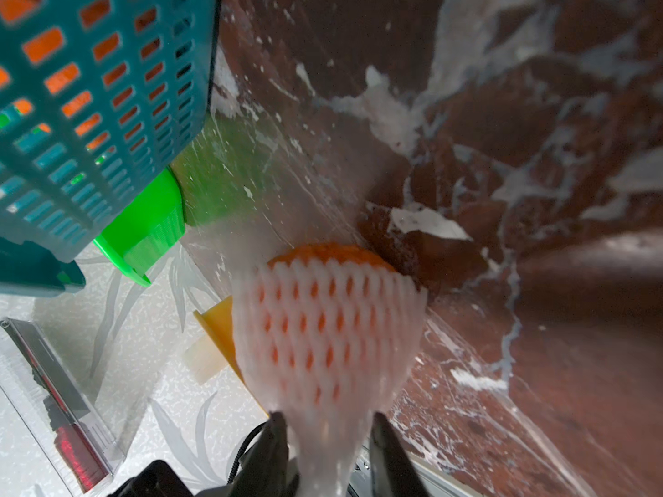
What's the camera's distance to the spot at x=382, y=292? Answer: Looks like 106 mm.
I'd like to know the distance between the spot at x=207, y=149 and the spot at x=52, y=441. Answer: Straight line: 656 mm.
please estimate depth for the spot at x=249, y=459 Answer: About 74 mm.
I need the actual distance from the spot at x=490, y=118 to the spot at x=382, y=292, not the on-screen one. Answer: Roughly 59 mm in a straight line.
Need the closer of the spot at x=490, y=118 and the spot at x=16, y=391 to the camera. Answer: The spot at x=490, y=118, I think.
Let me know the depth of the spot at x=100, y=140. Answer: Depth: 102 mm.
distance from the spot at x=249, y=459 to the spot at x=100, y=140? Answer: I'd say 104 mm.
does the spot at x=207, y=149 sit further than 130 mm away from the lens
Yes or no? Answer: Yes
